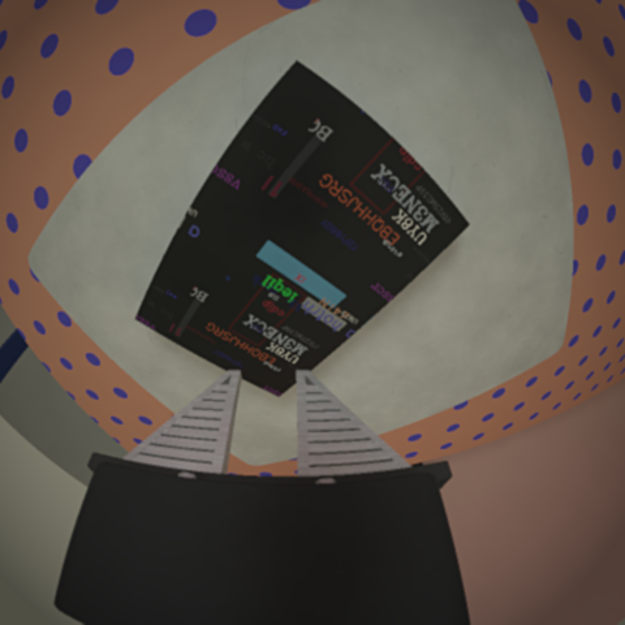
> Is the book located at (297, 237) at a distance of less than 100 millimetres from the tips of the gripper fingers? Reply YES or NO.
YES
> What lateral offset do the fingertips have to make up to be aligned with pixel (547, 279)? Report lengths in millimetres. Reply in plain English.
To line the gripper up with pixel (547, 279), it needs to move 227 millimetres right.
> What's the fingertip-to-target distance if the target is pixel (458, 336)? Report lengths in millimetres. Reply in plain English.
Pixel (458, 336) lies roughly 184 millimetres from the fingertips.
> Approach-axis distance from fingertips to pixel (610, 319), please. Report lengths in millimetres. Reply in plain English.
Moving straight along its axis, the tool tip reaches the level of pixel (610, 319) after 88 millimetres.
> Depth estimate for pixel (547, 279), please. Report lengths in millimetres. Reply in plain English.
The camera's distance to pixel (547, 279) comes out to 180 millimetres.
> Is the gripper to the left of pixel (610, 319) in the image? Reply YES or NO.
YES
